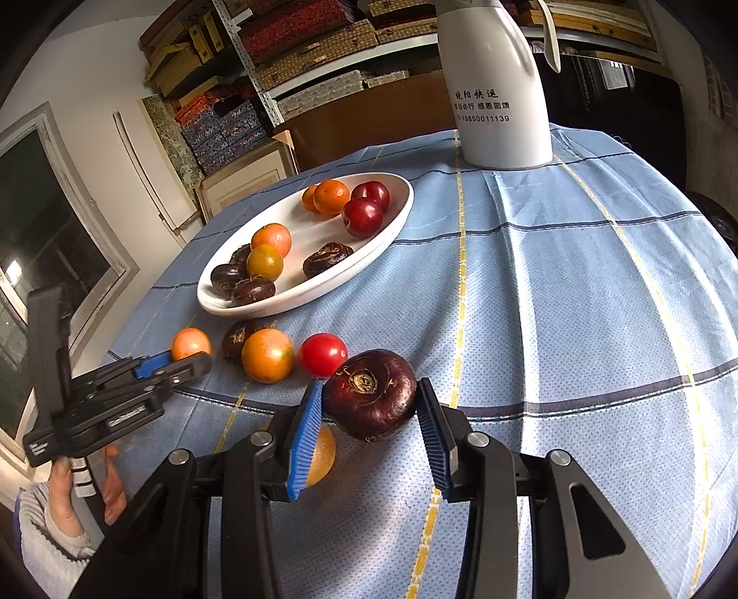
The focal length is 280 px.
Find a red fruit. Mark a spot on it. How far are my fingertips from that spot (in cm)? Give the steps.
Where the fingertips would meet: at (373, 391), depth ≈ 12.9 cm
Red fruit: at (362, 215), depth ≈ 24.9 cm
Ahead = object depth - fingertip depth = 24.9 - 12.9 = 12.0 cm
Right of the fingertips ≈ -0.9 cm
Down from the fingertips ≈ -12.7 cm
Total distance = √(ahead² + right² + down²) = √(12.0² + (-0.9)² + (-12.7)²) = 17.5 cm
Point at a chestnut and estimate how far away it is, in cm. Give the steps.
Location: (331, 252)
Edges: (303, 271), (345, 245)
Size in pixels = √((345 - 303)² + (271 - 245)²) = 49 px
Actual size ≈ 4.1 cm
Distance from the camera = focal length · actual size / size in pixels = 280 · 4.1 / 49 = 23.4 cm
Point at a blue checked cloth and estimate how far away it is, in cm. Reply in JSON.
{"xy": [593, 331], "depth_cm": 13.2}
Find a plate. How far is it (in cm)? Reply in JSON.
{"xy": [311, 231], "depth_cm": 32.9}
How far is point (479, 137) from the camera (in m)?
0.301
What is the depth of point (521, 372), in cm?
13.6
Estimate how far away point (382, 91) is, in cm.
87.0
